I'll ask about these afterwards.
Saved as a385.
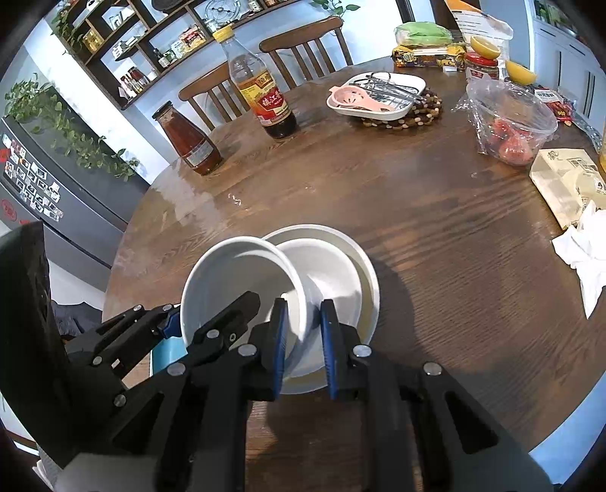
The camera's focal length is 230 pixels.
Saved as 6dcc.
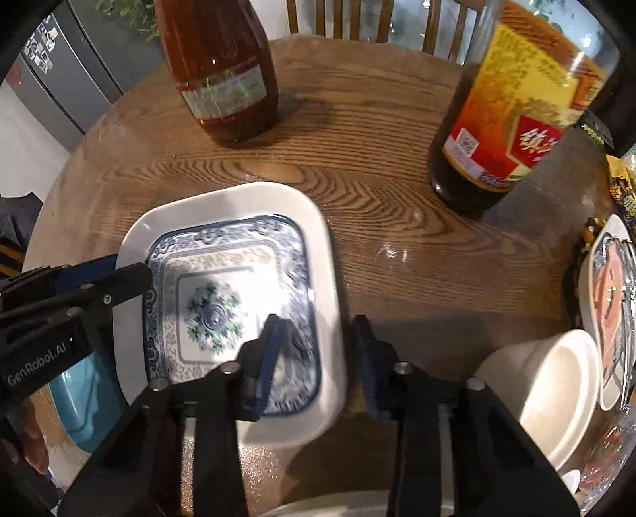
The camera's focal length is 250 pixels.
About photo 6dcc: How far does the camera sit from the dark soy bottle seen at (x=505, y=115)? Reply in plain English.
It's 66 mm away.
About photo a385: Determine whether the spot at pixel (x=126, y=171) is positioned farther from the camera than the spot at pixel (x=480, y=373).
Yes.
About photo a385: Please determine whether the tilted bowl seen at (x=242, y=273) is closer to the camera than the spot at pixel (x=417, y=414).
No.
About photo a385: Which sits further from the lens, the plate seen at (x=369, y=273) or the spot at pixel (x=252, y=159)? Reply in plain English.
That's the spot at pixel (x=252, y=159).
